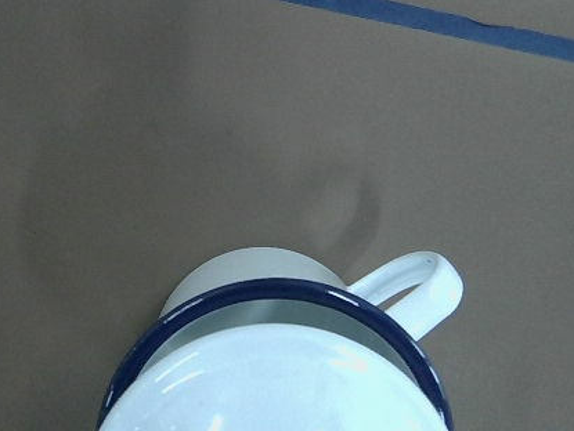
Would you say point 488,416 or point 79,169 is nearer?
point 79,169

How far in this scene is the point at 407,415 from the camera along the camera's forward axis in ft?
0.56

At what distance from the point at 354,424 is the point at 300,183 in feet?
0.45

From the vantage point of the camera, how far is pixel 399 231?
29.5 centimetres

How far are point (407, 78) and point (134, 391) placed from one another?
7.26 inches

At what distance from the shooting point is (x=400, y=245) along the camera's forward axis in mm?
296

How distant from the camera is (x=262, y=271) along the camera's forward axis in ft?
0.87

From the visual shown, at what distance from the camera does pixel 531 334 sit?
0.31m

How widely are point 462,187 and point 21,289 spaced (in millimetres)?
204

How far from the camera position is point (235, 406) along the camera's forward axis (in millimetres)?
167

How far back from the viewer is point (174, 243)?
0.29 metres

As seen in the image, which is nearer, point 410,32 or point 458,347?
point 410,32

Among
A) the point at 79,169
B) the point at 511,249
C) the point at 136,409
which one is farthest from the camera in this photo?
the point at 511,249

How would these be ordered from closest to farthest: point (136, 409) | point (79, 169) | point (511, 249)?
point (136, 409)
point (79, 169)
point (511, 249)

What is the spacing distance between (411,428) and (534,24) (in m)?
0.20

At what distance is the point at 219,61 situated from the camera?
0.28m

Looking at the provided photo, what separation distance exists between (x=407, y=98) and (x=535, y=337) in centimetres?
12.5

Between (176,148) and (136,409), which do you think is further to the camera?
(176,148)

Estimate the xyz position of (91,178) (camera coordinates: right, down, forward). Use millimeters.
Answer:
(-87, -16, 281)

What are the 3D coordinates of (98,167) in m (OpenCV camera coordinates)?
(-0.084, -0.021, 0.281)

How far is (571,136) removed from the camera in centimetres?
29.6

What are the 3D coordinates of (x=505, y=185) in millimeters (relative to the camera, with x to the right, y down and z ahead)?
(97, -14, 296)

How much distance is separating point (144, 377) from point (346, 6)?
186 millimetres
